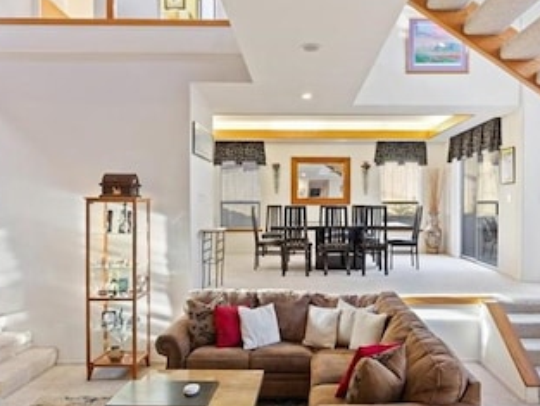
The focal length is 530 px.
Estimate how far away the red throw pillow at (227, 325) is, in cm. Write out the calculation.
Endpoints: (224, 304), (229, 347)
True size ≈ 35.3 cm
Apparent size = √((229 - 224)² + (347 - 304)²) = 43 px
Distance from the camera = focal length × true size / apparent size = 530 × 35.3 / 43 = 435.1 cm
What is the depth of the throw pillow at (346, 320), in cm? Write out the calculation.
Endpoints: (346, 301), (345, 347)
True size ≈ 37.4 cm
Apparent size = √((346 - 345)² + (347 - 301)²) = 46 px
Distance from the camera = focal length × true size / apparent size = 530 × 37.4 / 46 = 430.9 cm
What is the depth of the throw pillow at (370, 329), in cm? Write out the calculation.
Endpoints: (363, 310), (356, 349)
True size ≈ 30.4 cm
Apparent size = √((363 - 356)² + (349 - 310)²) = 40 px
Distance from the camera = focal length × true size / apparent size = 530 × 30.4 / 40 = 402.8 cm
